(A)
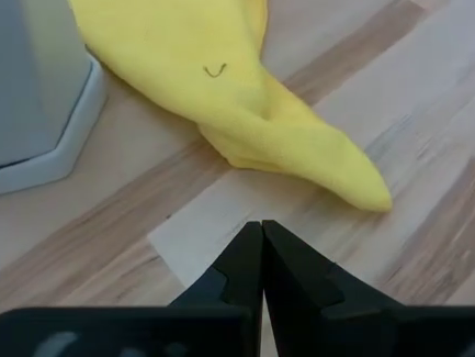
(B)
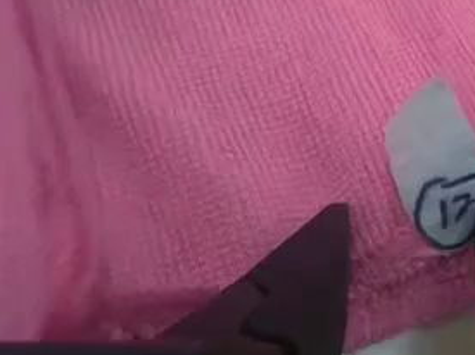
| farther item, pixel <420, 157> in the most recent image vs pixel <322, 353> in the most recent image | pixel <420, 157> in the most recent image |
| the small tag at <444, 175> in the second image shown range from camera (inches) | 4.3 |
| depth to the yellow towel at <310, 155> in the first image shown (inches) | 7.6 |
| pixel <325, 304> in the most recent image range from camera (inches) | 3.1 |
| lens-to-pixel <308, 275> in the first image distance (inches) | 2.8 |
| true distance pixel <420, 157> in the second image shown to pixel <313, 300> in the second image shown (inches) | 2.1 |
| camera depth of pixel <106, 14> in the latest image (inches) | 5.1 |
